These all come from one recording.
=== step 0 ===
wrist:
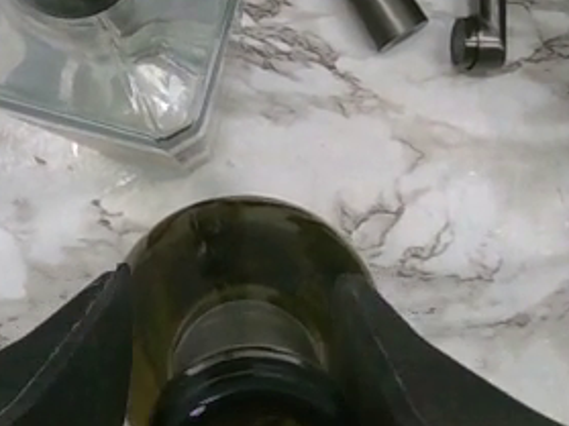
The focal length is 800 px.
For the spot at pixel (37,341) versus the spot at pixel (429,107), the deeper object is the spot at pixel (429,107).
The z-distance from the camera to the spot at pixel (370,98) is 38.9 cm.
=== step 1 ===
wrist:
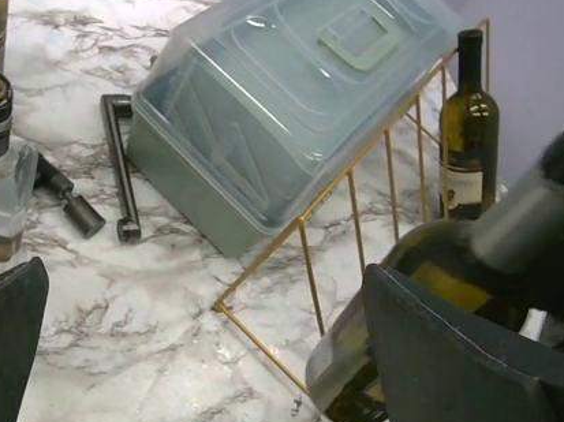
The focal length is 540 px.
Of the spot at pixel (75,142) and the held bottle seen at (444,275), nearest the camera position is the held bottle seen at (444,275).
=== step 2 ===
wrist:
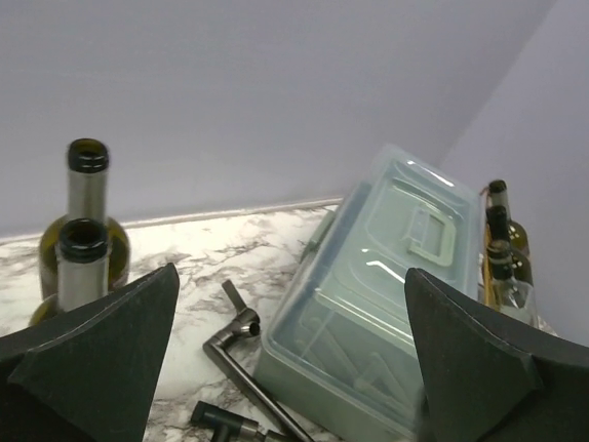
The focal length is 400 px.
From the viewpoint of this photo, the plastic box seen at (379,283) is 41.9 cm away.
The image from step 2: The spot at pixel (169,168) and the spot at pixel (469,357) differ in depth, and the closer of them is the spot at pixel (469,357).
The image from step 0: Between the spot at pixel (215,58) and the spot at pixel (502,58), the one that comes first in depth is the spot at pixel (215,58).
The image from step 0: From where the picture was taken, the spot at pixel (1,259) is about 37.6 cm away.
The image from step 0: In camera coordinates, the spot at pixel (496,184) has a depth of 39.3 cm.
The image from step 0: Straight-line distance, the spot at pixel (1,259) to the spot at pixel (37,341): 28.7 cm.
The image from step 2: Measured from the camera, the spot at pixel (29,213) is 55.3 cm away.
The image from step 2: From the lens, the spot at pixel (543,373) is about 6.1 cm away.
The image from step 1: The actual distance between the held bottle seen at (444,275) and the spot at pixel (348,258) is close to 44.1 cm.
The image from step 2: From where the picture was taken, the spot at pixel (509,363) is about 7.2 cm away.
